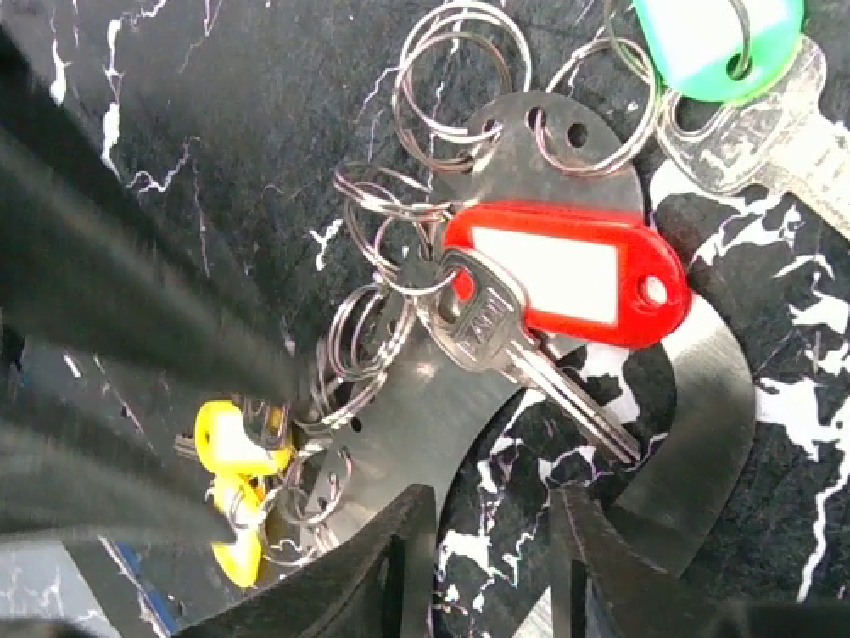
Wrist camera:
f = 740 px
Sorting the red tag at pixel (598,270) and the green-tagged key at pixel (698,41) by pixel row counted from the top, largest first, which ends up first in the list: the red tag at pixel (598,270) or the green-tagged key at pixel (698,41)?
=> The red tag.
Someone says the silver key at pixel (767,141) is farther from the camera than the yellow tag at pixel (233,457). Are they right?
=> No.
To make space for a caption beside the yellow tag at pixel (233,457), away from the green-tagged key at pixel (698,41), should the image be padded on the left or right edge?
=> Left.
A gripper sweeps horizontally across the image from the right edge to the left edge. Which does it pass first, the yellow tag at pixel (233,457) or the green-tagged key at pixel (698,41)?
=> The green-tagged key.
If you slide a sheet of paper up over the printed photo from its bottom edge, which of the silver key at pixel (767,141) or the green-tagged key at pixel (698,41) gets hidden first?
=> The silver key.
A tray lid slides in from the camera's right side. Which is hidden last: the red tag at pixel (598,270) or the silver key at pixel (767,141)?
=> The red tag.
